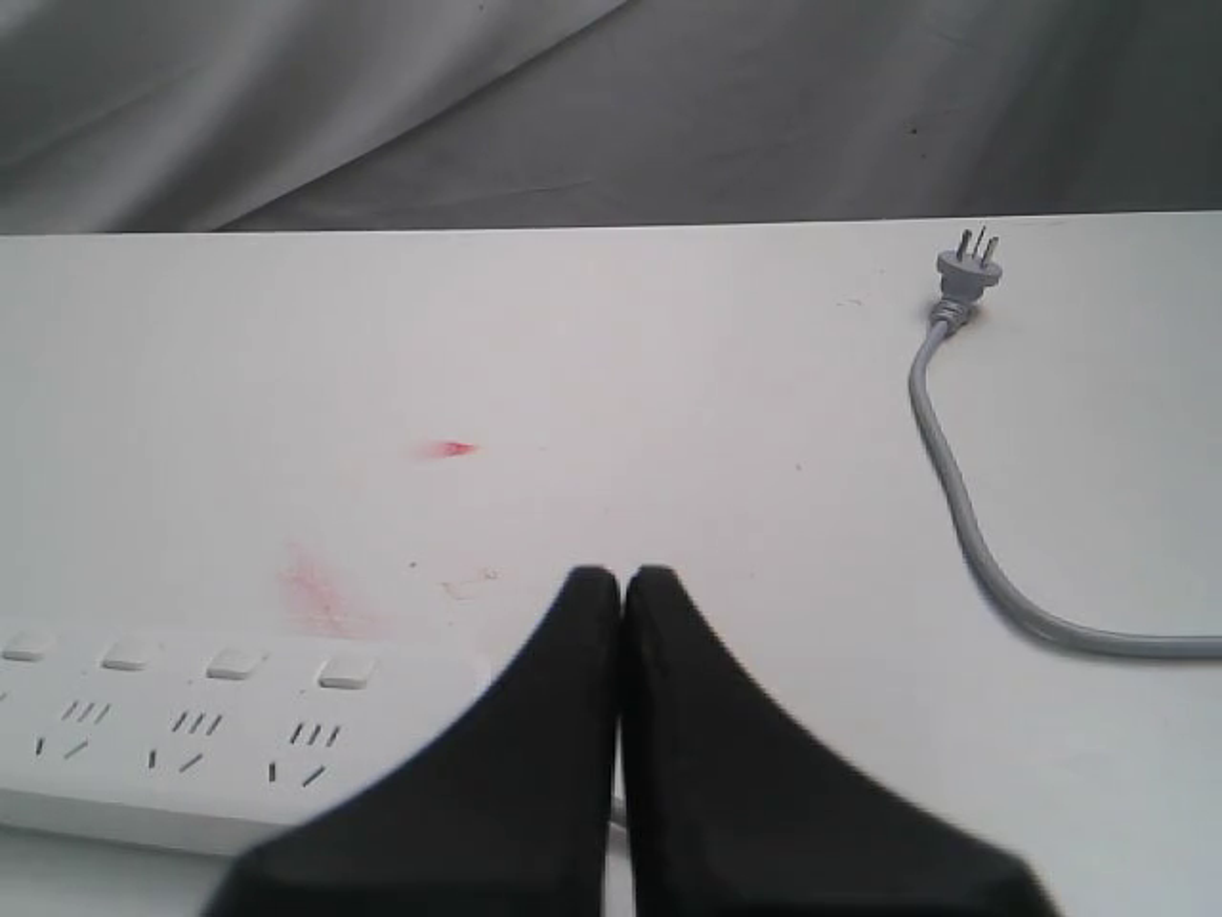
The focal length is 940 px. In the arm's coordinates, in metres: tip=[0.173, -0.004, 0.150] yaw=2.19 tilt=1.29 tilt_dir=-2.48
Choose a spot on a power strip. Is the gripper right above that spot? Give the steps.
Power strip: at (201, 744)
Where the gripper would land: below the picture
Offset right in the picture ≈ -0.148 m
Offset up in the picture ≈ 0.106 m
Picture right, in the arm's axes = (cos(yaw), sin(yaw)) = (cos(2.19), sin(2.19)) = (-0.580, 0.814)
Picture up, in the arm's axes = (-sin(yaw), cos(yaw)) = (-0.814, -0.580)
Move = offset right * picture right + offset up * picture up = -0.148 * (-0.580, 0.814) + 0.106 * (-0.814, -0.580) = (0.000, -0.182) m
Goal = tip + move = (0.173, -0.004) + (0.000, -0.182) = (0.173, -0.186) m
Length of the move = sqrt(0.000^2 + (-0.182)^2) = 0.182 m
Lined up (within 0.02 m)? 0.182 >= 0.02, so no
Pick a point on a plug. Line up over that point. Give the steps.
Plug: at (969, 272)
Where the gripper would land: below the picture
Offset right in the picture ≈ 0.177 m
Offset up in the picture ≈ 0.376 m
Picture right, in the arm's axes = (cos(yaw), sin(yaw)) = (cos(2.19), sin(2.19)) = (-0.580, 0.814)
Picture up, in the arm's axes = (-sin(yaw), cos(yaw)) = (-0.814, -0.580)
Move = offset right * picture right + offset up * picture up = 0.177 * (-0.580, 0.814) + 0.376 * (-0.814, -0.580) = (-0.409, -0.074) m
Goal = tip + move = (0.173, -0.004) + (-0.409, -0.074) = (-0.236, -0.078) m
Length of the move = sqrt((-0.409)^2 + (-0.074)^2) = 0.416 m
Lined up to begin with (within 0.02 m)? 0.416 >= 0.02, so no
